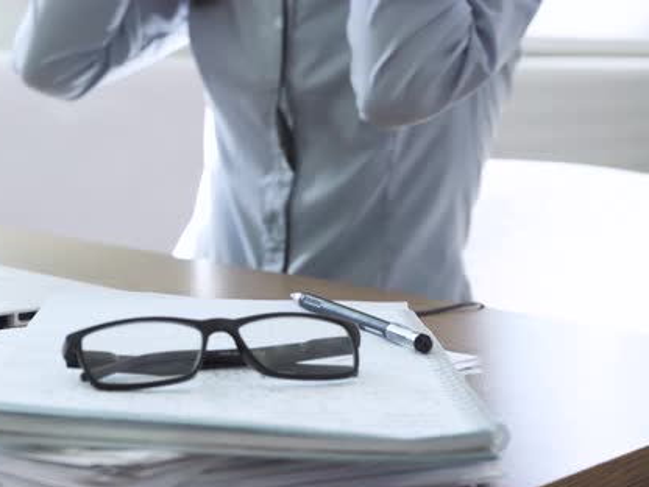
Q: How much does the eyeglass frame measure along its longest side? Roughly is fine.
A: 14 centimeters.
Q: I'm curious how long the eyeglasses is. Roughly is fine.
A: 14 centimeters.
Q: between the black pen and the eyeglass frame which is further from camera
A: The black pen.
